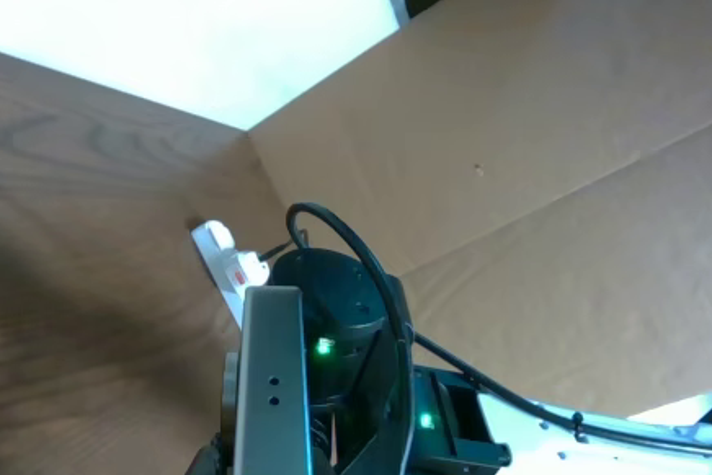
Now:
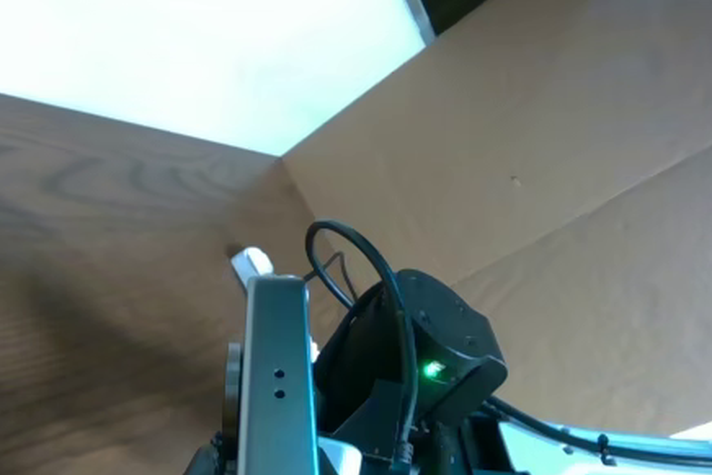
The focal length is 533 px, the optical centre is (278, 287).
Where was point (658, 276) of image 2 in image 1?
[607, 271]
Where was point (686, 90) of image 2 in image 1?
[646, 92]
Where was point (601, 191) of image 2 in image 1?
[560, 186]
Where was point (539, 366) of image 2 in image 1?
[490, 353]
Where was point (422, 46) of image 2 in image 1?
[396, 27]
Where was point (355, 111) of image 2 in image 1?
[324, 89]
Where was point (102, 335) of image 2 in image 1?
[51, 302]
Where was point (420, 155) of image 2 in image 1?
[387, 139]
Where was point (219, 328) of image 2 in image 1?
[178, 302]
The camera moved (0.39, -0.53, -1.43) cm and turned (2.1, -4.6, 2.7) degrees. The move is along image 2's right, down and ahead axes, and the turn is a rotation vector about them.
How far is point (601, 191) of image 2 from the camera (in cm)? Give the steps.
Same point in image 1: (560, 186)
Lens distortion: small
With the camera's turn undone = (560, 186) rotated by (-2.1, 4.6, -2.7) degrees = (610, 187)
Parallax in x = 610 - 601 = 9 px, too small to triangulate
Depth by eye ≈ 89.5 cm
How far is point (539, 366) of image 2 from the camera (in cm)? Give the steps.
Same point in image 1: (490, 353)
Lens distortion: small
With the camera's turn undone = (490, 353) rotated by (-2.1, 4.6, -2.7) degrees = (546, 364)
Parallax in x = 546 - 539 = 7 px, too small to triangulate
Depth by eye ≈ 98.0 cm
